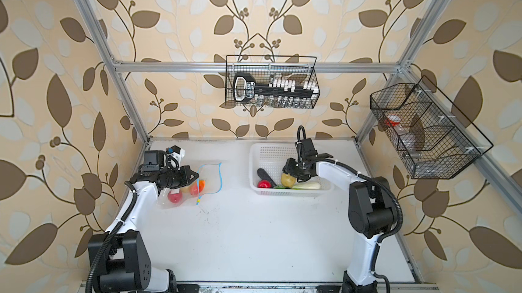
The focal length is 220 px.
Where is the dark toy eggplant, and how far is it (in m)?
(263, 175), 1.026 m
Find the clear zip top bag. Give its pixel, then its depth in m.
(209, 181), 1.070 m
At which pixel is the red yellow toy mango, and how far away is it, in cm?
(198, 186), 84.7 cm
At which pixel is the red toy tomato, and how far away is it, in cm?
(264, 184), 97.0 cm
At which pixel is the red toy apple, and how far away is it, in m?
(175, 198), 0.949 m
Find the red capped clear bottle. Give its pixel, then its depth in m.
(393, 120), 0.821 m
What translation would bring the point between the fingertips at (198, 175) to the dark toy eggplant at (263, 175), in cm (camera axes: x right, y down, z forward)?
26.9, 1.0, 17.1
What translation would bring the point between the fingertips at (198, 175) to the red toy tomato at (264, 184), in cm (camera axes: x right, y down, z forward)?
26.7, 4.5, 11.4
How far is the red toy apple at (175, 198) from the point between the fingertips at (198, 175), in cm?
17.8
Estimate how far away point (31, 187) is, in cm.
58.7
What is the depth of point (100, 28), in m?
0.836
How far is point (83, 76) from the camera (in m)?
0.790
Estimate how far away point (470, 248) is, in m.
0.667
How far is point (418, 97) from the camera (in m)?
0.815
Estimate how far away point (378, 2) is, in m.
0.769
